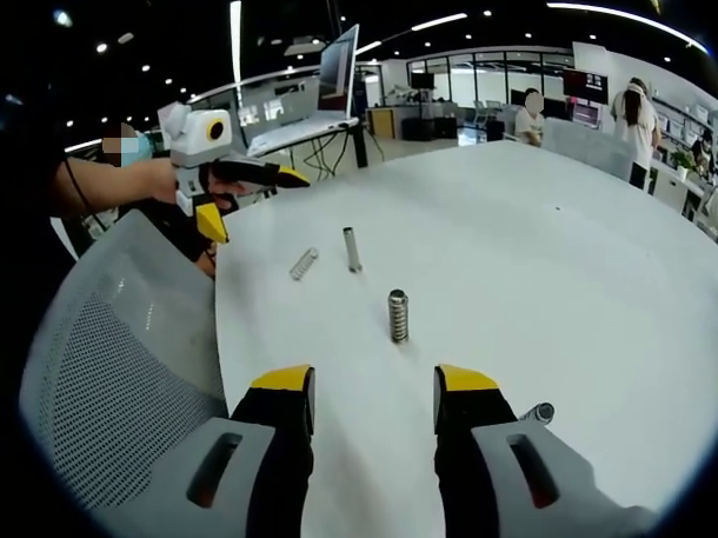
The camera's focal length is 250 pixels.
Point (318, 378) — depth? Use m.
0.201m
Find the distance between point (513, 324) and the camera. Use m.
0.207m
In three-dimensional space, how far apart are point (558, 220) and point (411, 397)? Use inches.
15.9in
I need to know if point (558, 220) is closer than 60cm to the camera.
yes
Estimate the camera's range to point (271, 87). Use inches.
161.7in
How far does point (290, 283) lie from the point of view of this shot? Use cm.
31.2cm
